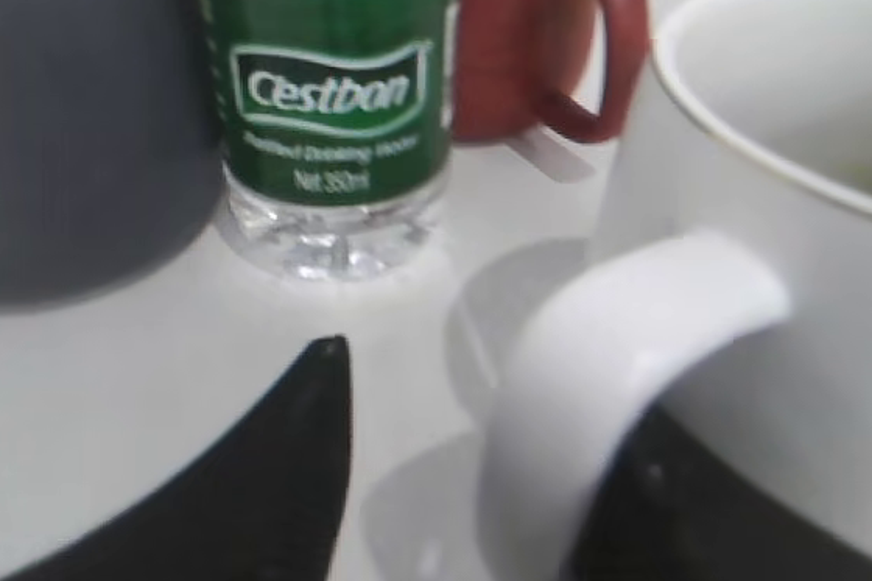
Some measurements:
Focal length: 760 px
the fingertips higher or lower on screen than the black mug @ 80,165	lower
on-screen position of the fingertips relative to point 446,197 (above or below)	below
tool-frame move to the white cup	right 38 mm, up 27 mm, back 16 mm
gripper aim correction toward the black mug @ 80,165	left 78 mm, up 18 mm
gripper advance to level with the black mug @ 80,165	53 mm
